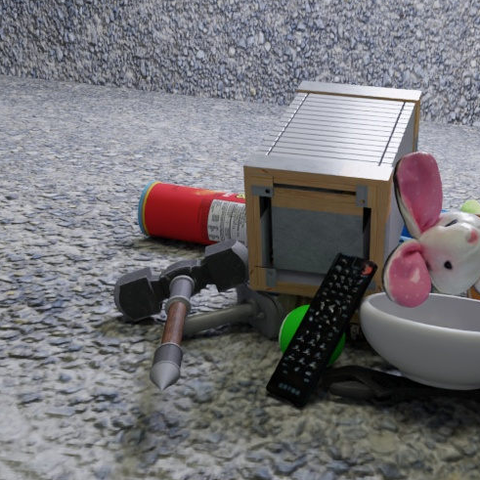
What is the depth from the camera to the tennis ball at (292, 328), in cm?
88.1
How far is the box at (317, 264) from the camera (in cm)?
111.2
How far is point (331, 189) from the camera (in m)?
0.925
